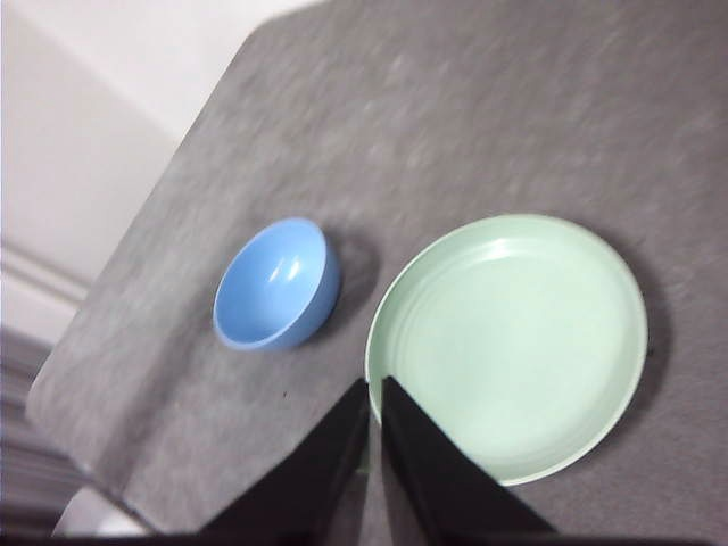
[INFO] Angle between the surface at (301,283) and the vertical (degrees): 68 deg
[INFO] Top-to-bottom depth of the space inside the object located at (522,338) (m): 0.024 m
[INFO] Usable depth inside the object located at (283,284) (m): 0.051 m
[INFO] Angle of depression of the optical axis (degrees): 44 deg
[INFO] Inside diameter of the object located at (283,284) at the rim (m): 0.131 m
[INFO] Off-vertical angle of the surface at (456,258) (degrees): 50 deg
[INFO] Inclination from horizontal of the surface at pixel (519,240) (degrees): 39 deg
